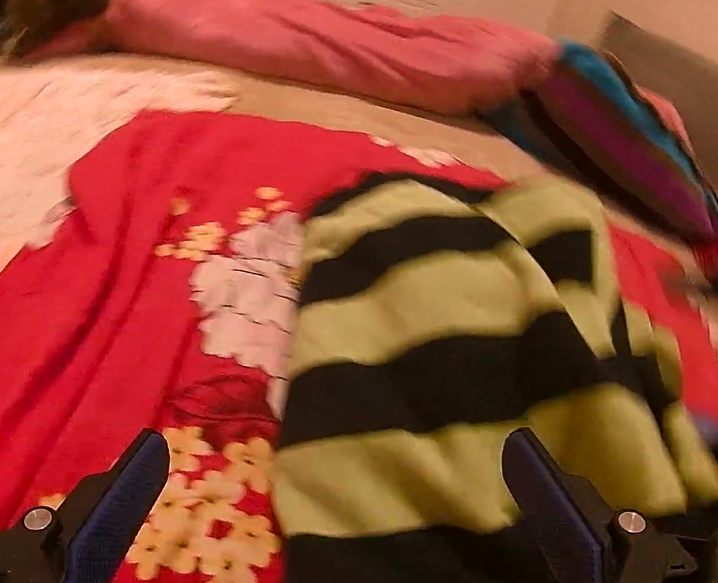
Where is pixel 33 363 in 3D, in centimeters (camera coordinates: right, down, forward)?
(-17.7, 3.6, 17.1)

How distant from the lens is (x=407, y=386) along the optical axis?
172 millimetres

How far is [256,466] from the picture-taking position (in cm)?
18.5

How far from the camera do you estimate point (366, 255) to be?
0.733 ft

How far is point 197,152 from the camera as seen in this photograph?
361mm

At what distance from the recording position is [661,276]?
49.2cm

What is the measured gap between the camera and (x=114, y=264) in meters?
0.24

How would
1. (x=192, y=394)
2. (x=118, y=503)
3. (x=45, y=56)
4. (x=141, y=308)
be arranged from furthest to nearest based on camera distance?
1. (x=45, y=56)
2. (x=141, y=308)
3. (x=192, y=394)
4. (x=118, y=503)

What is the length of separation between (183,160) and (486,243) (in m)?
0.28

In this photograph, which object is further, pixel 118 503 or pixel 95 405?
pixel 95 405

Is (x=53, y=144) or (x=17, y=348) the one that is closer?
(x=17, y=348)

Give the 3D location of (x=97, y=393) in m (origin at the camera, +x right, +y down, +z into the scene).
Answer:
(-0.136, 0.051, 0.179)

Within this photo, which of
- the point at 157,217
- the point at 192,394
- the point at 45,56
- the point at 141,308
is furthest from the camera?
the point at 45,56

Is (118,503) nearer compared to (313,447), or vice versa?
(118,503)

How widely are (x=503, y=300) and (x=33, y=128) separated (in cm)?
56.2

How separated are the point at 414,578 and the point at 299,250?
240 mm

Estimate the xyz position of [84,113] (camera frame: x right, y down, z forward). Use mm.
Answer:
(-362, -250, 429)

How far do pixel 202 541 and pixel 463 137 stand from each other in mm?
717

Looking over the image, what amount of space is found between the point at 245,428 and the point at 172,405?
0.135 feet

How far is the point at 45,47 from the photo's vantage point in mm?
628

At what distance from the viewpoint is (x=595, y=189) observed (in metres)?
0.71

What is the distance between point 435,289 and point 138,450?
142 millimetres

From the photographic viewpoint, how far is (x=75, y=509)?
62 millimetres
